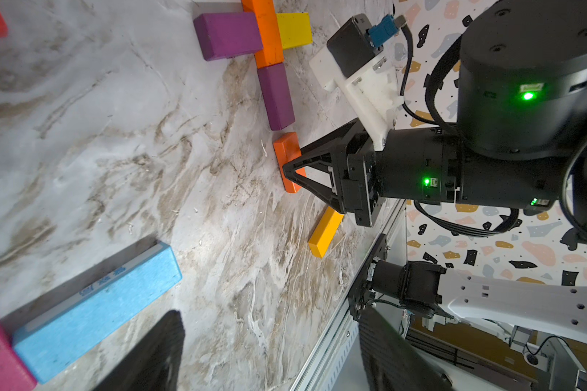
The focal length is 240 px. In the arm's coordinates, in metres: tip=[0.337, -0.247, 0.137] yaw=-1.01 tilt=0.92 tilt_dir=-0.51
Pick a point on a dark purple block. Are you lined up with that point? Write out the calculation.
Dark purple block: pixel (229, 36)
Going straight down, the gripper lands at: (146, 250)
Error right in the picture ≈ 0.067 m
Error up in the picture ≈ 0.154 m
Picture right, in the arm's axes = (cos(yaw), sin(yaw)) = (cos(-1.01), sin(-1.01)) = (0.532, -0.847)
Picture up, in the arm's axes = (-sin(yaw), cos(yaw)) = (0.847, 0.532)
Move = error right · picture right + error up · picture up = 0.067 · (0.532, -0.847) + 0.154 · (0.847, 0.532) = (0.166, 0.025) m
Goal = tip + move = (0.337, -0.247) + (0.166, 0.025) = (0.503, -0.222) m
Length of the move = √(0.166² + 0.025²) = 0.168 m
Lined up (within 0.02 m)? 0.168 ≥ 0.02, so no
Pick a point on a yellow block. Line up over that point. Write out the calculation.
Yellow block: pixel (294, 22)
Going straight down, the gripper lands at: (146, 250)
Error right in the picture ≈ 0.155 m
Error up in the picture ≈ 0.196 m
Picture right, in the arm's axes = (cos(yaw), sin(yaw)) = (cos(-1.01), sin(-1.01)) = (0.532, -0.847)
Picture up, in the arm's axes = (-sin(yaw), cos(yaw)) = (0.847, 0.532)
Move = error right · picture right + error up · picture up = 0.155 · (0.532, -0.847) + 0.196 · (0.847, 0.532) = (0.248, -0.027) m
Goal = tip + move = (0.337, -0.247) + (0.248, -0.027) = (0.585, -0.274) m
Length of the move = √(0.248² + (-0.027)²) = 0.249 m
Lined up before the move (within 0.02 m)? 0.249 ≥ 0.02, so no
